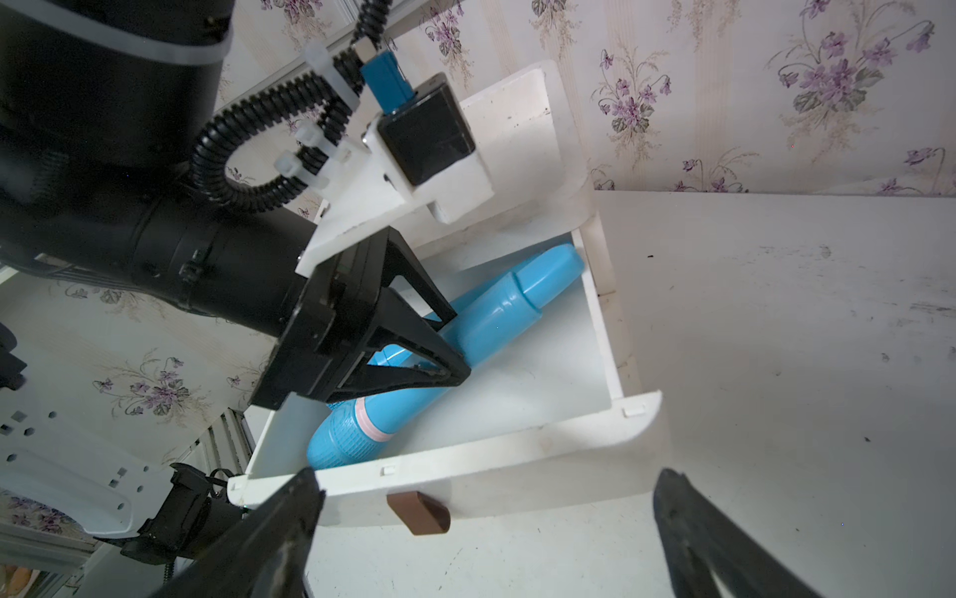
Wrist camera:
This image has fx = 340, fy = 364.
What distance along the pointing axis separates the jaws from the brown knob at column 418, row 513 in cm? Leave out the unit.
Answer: 4.9
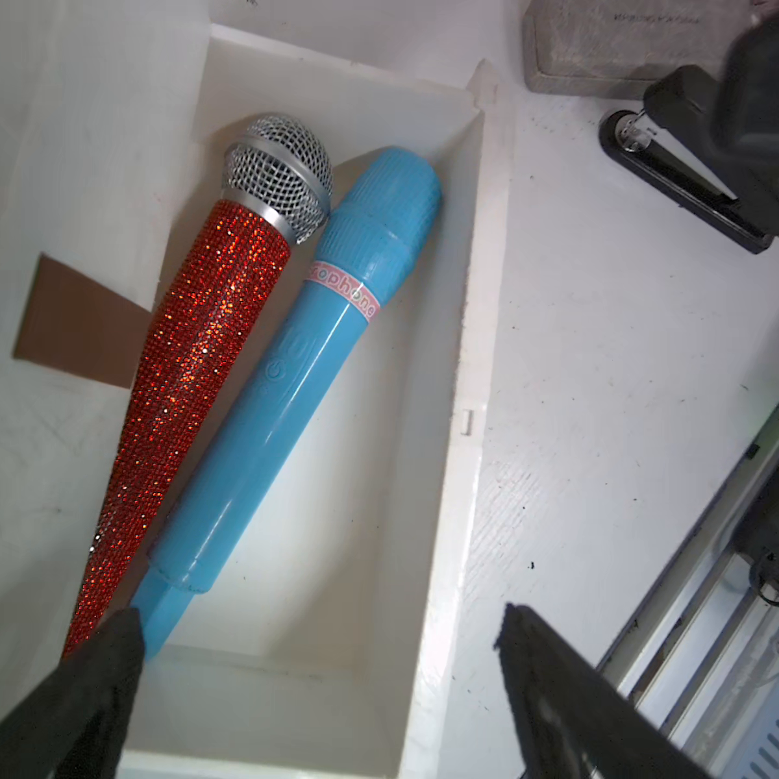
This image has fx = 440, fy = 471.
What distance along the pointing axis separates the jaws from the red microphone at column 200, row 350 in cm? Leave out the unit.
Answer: 10.6
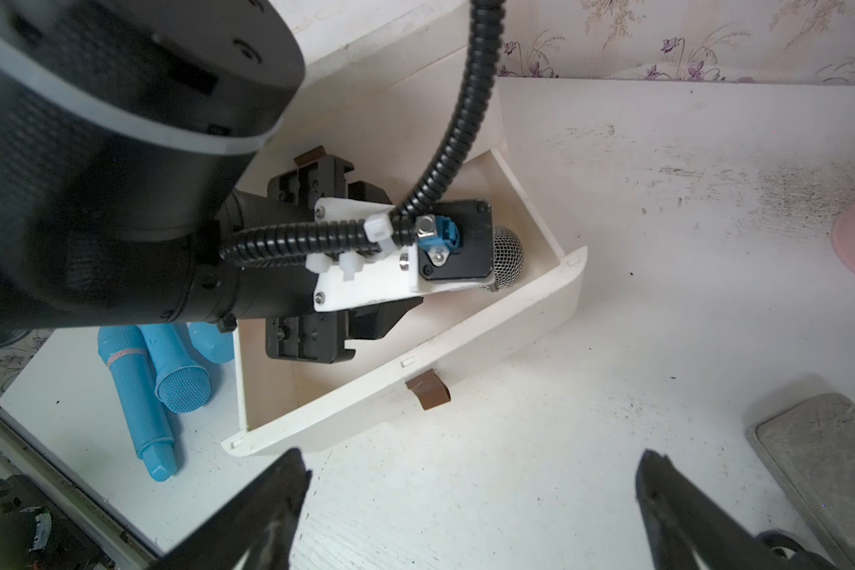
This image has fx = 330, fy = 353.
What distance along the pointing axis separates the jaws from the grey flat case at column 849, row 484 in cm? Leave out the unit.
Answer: 8.3
